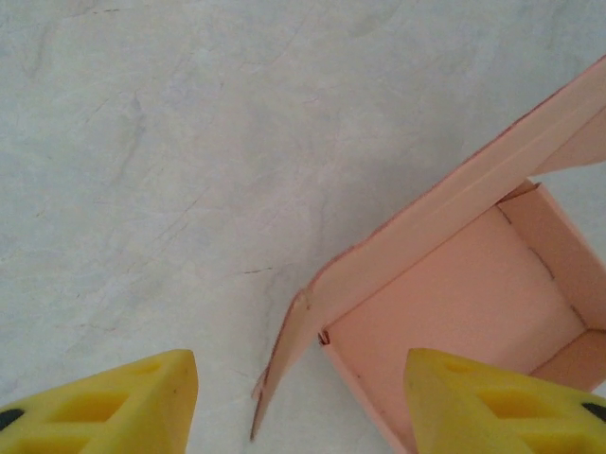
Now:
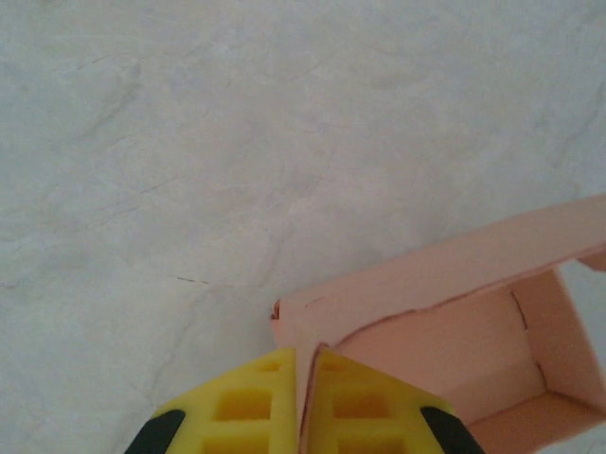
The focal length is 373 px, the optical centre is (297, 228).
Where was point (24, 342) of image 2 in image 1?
hidden
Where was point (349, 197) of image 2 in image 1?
[367, 148]
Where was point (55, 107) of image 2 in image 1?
[81, 164]
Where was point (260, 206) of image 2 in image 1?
[292, 185]
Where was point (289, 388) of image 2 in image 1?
on the gripper
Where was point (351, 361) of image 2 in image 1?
on the gripper
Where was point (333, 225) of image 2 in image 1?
[362, 179]
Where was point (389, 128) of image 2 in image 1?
[380, 70]
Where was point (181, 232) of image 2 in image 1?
[232, 233]
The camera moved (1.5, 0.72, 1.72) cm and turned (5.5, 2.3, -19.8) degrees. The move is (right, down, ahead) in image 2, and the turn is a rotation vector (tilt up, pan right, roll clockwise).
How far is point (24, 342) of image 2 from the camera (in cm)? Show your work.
Match in image 1: hidden, so can't triangulate
Depth ≈ 19.4 cm
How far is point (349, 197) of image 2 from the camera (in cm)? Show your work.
Match in image 1: (367, 148)
Lens distortion: small
Without the rotation = (367, 148) rotated by (-5.5, -2.3, 19.8) degrees = (367, 210)
Parallax in x = 367 − 349 = 18 px
Pixels from centre = 367 − 297 = 70 px
Depth = (focal length × move right − pixels from centre × move ahead) / parallax = (373 × 1.5 − 70 × 1.72) / 18 = (559.5 − 120.4) / 18 = 439.1 / 18 = 24.4 cm
